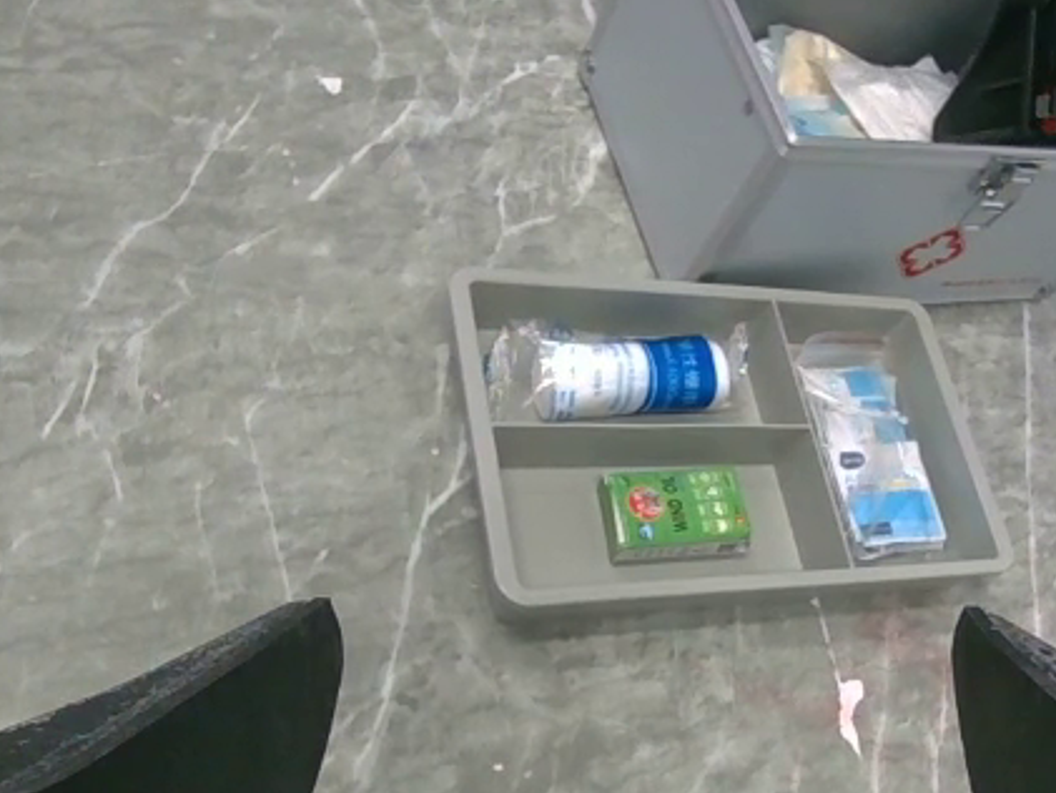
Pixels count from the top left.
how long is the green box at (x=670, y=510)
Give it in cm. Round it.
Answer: ~6 centimeters
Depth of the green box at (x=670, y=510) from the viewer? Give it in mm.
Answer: ~433 millimeters
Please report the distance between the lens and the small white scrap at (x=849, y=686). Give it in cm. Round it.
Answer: ~46 centimeters
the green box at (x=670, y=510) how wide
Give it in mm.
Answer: ~37 millimeters
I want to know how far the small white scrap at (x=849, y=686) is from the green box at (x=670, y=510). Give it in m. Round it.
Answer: ~0.11 meters
